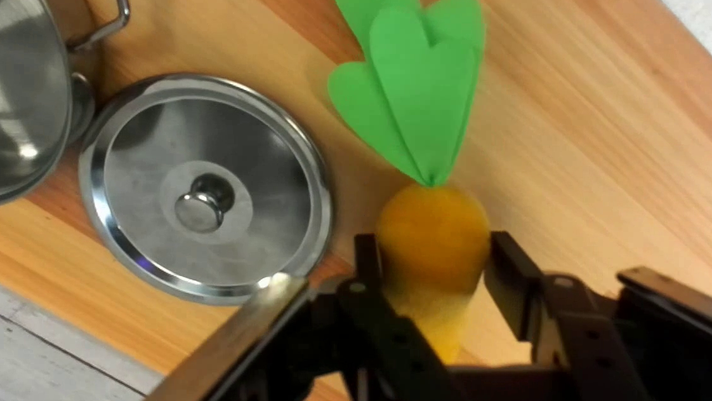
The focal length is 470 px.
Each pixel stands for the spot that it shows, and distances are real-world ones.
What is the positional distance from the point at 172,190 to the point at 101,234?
0.120 feet

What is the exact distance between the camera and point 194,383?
87 millimetres

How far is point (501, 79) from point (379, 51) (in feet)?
0.15

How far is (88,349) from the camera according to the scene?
0.23 m

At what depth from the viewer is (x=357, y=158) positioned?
18.5cm

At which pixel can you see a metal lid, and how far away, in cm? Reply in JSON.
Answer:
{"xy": [143, 147], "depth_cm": 18.1}

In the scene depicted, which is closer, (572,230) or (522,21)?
(522,21)

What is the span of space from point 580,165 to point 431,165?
0.202 ft

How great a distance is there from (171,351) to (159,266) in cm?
5.3

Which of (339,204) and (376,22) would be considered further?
(339,204)

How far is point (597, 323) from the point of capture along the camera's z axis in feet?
0.33

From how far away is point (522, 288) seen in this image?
13.5cm

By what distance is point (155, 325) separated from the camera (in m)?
0.23

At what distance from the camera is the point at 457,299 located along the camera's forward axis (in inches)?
6.27

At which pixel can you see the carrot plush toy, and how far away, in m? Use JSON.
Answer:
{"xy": [433, 221], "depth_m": 0.159}

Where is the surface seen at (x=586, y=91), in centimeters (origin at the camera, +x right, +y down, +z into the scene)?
(8.3, -3.9, 16.8)

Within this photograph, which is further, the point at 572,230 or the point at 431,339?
the point at 572,230

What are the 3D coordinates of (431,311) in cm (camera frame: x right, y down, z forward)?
(2.6, 3.8, 15.8)

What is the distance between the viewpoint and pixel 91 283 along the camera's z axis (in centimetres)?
21.7
